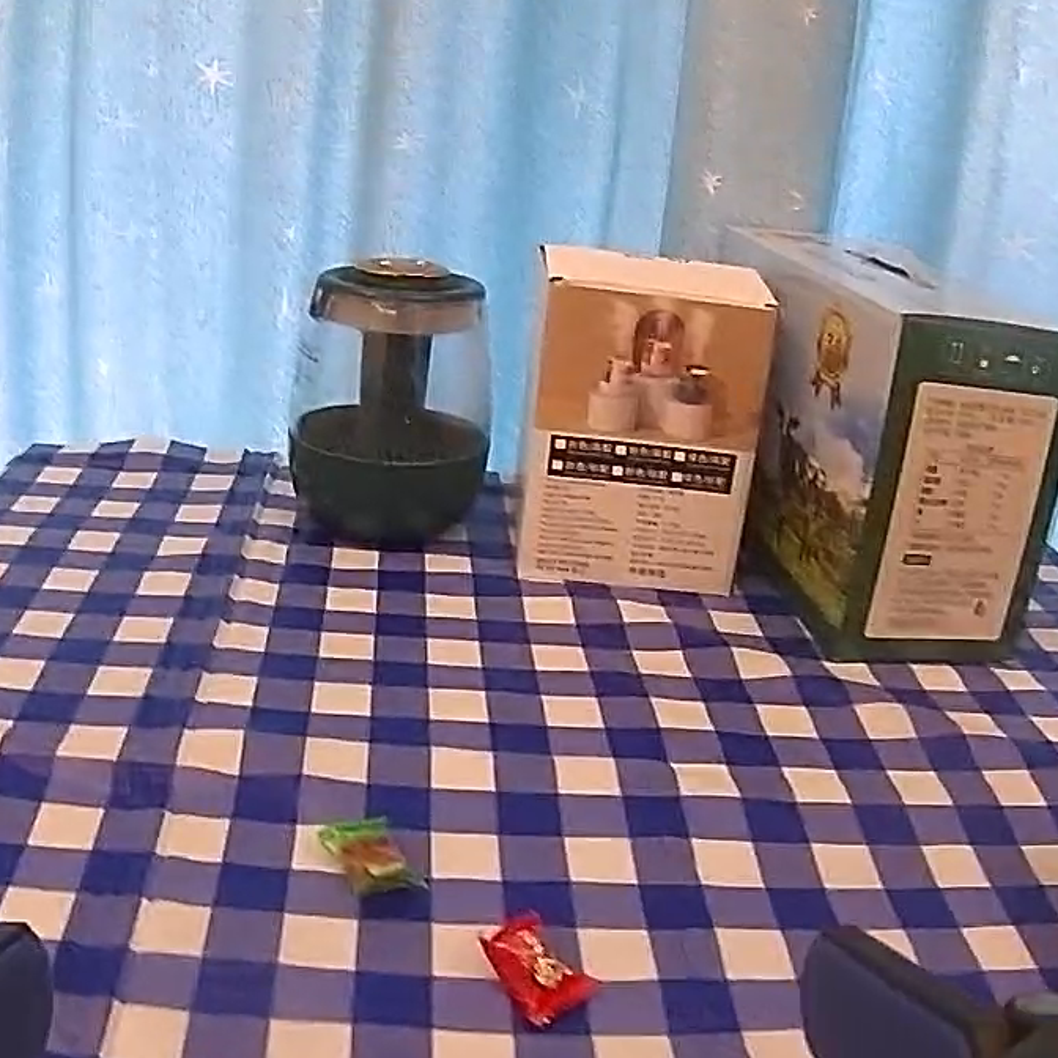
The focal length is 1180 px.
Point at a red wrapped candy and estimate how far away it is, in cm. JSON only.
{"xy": [536, 973], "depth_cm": 40.7}
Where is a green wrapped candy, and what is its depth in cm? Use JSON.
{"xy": [370, 855], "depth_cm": 46.3}
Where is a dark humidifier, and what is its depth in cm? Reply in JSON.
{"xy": [391, 406], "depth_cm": 73.2}
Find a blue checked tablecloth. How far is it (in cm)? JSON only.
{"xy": [304, 679], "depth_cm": 58.6}
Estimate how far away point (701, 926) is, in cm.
45.4
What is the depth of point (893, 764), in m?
0.557
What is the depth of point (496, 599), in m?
0.684
